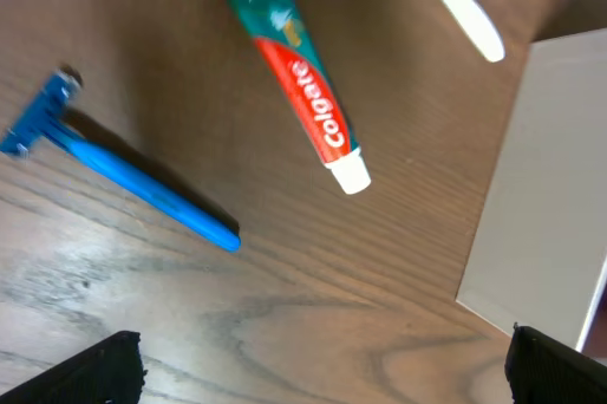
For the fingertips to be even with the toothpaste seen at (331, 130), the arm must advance 128 mm.
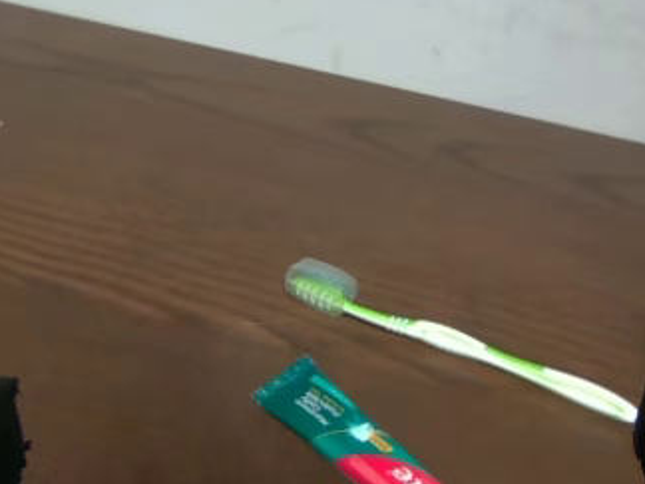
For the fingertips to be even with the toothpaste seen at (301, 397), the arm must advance 146 mm.
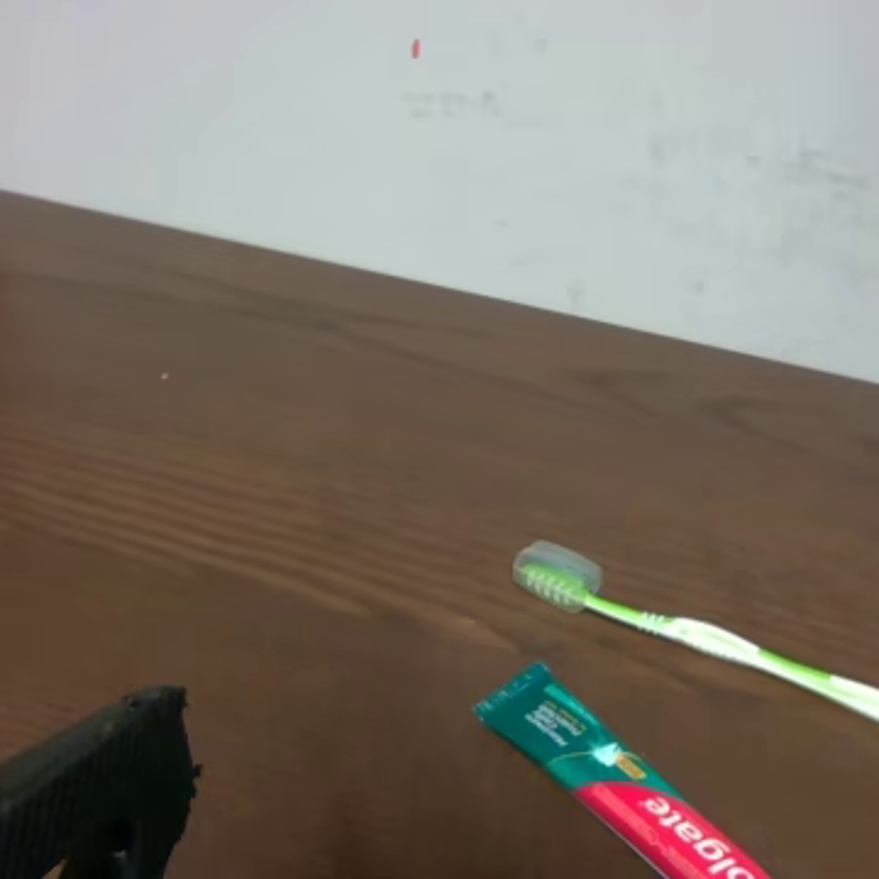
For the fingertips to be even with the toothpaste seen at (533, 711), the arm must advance 147 mm.
